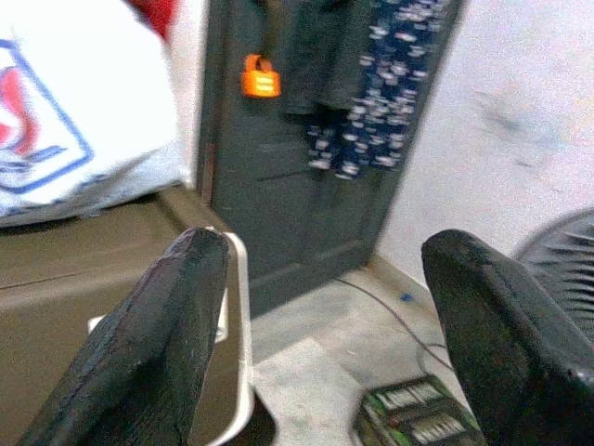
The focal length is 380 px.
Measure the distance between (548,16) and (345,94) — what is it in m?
0.629

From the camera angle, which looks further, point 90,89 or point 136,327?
point 90,89

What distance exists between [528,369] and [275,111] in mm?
837

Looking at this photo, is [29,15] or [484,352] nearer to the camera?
[484,352]

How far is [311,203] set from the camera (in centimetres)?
108.6

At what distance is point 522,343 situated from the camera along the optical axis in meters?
0.062

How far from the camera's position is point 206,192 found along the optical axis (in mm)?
841

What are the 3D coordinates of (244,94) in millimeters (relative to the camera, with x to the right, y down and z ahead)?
(-109, -259, 772)

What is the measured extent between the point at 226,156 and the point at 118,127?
508 mm

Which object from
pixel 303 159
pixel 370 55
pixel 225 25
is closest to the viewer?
pixel 225 25

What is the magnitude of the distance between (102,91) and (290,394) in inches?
34.43

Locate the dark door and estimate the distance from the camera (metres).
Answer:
[305, 139], 0.952 metres

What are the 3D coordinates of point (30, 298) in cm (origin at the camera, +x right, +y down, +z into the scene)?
(-16.4, 4.8, 23.2)

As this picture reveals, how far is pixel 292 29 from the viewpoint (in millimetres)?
747

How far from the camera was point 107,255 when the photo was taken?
0.290 meters

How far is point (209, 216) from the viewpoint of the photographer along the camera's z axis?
0.356 meters

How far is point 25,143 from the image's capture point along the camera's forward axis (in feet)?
0.866

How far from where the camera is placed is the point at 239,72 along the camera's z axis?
29.14 inches
